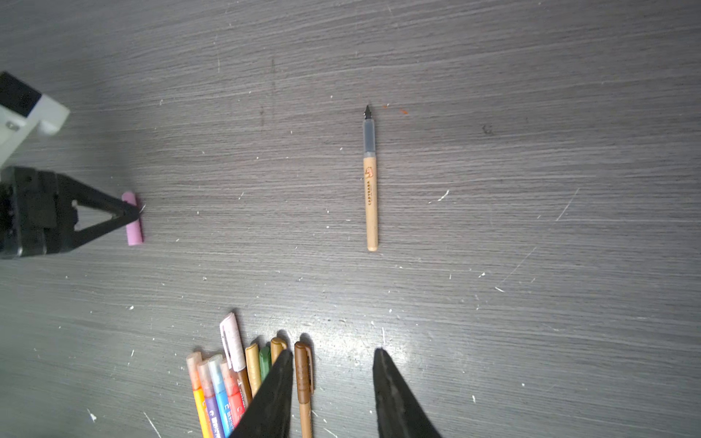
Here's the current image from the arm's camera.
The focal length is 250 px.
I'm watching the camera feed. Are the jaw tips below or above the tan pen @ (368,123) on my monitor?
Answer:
Below.
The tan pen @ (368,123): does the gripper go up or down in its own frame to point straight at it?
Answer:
Up.
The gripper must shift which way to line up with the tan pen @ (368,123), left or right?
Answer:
Right.
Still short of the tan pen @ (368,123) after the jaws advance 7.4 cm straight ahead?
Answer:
Yes.
